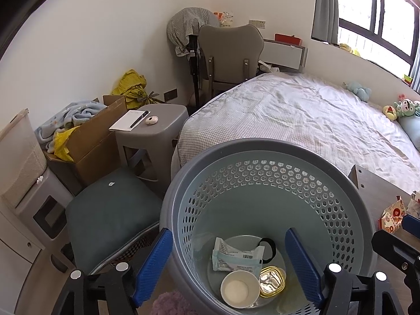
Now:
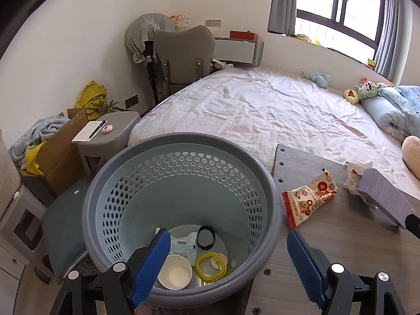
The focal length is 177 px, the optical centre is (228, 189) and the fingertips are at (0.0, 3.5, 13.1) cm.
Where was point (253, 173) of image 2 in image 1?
[346, 194]
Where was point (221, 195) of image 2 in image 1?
[297, 210]
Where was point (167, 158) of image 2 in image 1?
[251, 165]
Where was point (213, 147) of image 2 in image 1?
[303, 160]
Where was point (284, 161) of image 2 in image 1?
[364, 183]
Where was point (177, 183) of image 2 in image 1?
[251, 193]
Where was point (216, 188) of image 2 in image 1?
[293, 203]
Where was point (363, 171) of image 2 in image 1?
out of view
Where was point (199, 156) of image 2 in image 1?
[286, 167]
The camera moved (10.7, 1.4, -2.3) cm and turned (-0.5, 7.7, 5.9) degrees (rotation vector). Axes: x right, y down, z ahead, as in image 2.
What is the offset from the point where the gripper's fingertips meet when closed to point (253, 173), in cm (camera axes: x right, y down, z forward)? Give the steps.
Same point in image 1: (346, 194)
Lens distortion: too large to triangulate
Depth ≈ 26.5 cm
Right of the camera = (x − centre x) × depth ÷ focal length = (253 − 228) × 26.5 ÷ 177 = 3.7 cm
Down from the camera = (y − centre y) × depth ÷ focal length = (173 − 189) × 26.5 ÷ 177 = -2.4 cm
From the fingertips = (right, down, depth) − fingertips = (3.7, -2.4, 26.5) − (0.0, 3.5, 13.1) = (3.7, -5.9, 13.4) cm
Would closing now pinch that exact spot? no
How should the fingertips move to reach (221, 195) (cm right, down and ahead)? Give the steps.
Same point in image 1: (297, 210)
Lens distortion: too large to triangulate
Depth ≈ 35.2 cm
Right of the camera = (x − centre x) × depth ÷ focal length = (221 − 228) × 35.2 ÷ 177 = -1.4 cm
Down from the camera = (y − centre y) × depth ÷ focal length = (195 − 189) × 35.2 ÷ 177 = 1.2 cm
From the fingertips = (right, down, depth) − fingertips = (-1.4, 1.2, 35.2) − (0.0, 3.5, 13.1) = (-1.4, -2.3, 22.1) cm
Would closing now pinch that exact spot? no
